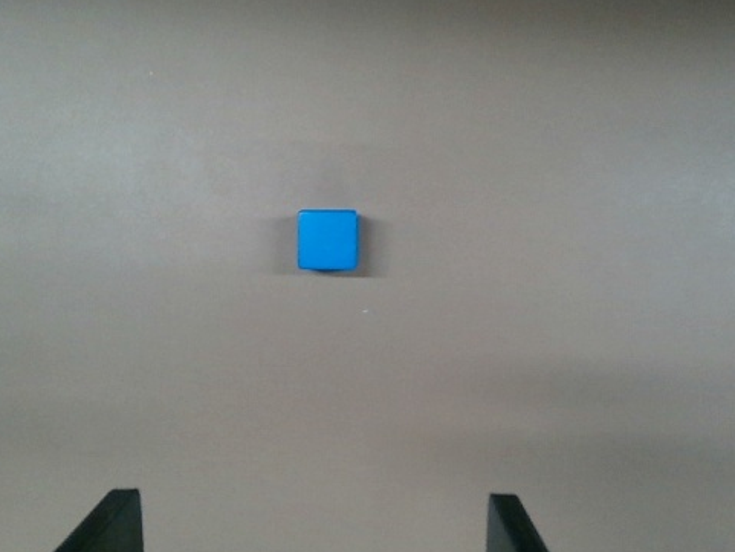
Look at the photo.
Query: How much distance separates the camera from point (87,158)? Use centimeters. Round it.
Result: 54
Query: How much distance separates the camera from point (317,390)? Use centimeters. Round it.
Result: 55
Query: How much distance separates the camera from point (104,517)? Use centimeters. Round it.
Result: 13
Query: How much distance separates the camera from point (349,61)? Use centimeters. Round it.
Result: 53
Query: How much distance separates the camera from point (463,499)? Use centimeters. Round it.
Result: 55
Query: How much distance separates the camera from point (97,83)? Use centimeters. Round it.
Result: 54
